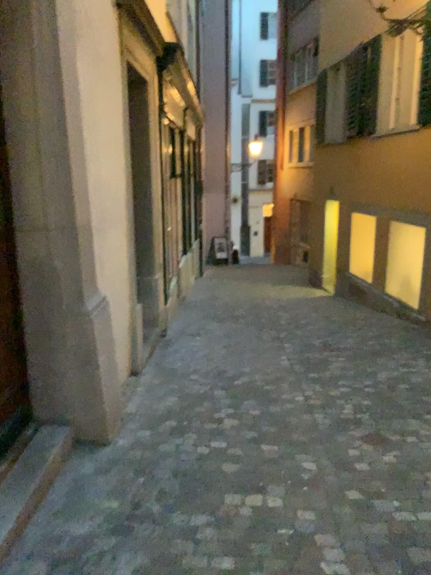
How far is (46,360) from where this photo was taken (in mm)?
2849

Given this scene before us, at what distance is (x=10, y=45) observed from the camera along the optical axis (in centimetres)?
247

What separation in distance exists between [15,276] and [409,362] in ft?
12.6

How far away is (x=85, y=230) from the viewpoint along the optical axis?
288cm

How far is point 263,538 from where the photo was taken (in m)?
2.18

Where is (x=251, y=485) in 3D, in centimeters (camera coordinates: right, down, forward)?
(18, 100, 261)

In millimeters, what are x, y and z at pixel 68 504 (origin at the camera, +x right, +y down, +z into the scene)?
(-675, 995, 2350)

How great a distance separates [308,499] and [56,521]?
1179 millimetres

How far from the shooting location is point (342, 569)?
6.58 feet

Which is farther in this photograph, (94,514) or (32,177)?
(32,177)

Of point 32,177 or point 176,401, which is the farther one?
point 176,401

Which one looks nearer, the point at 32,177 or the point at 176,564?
the point at 176,564

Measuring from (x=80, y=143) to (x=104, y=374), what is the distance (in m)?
1.32

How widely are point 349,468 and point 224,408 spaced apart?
1086 millimetres

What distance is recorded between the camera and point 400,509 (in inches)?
95.9

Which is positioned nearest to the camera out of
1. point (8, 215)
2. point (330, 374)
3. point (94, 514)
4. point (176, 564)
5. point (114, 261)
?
point (176, 564)

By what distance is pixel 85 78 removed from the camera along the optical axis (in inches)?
128

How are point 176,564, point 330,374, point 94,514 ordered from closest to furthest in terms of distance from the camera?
point 176,564, point 94,514, point 330,374

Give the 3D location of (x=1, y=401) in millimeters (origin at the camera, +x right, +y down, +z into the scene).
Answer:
(-1059, 560, 2524)

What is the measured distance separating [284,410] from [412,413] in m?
0.91

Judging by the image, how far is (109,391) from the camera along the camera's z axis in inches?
120

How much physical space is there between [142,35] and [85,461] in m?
3.50

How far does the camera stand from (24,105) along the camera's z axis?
2539 millimetres
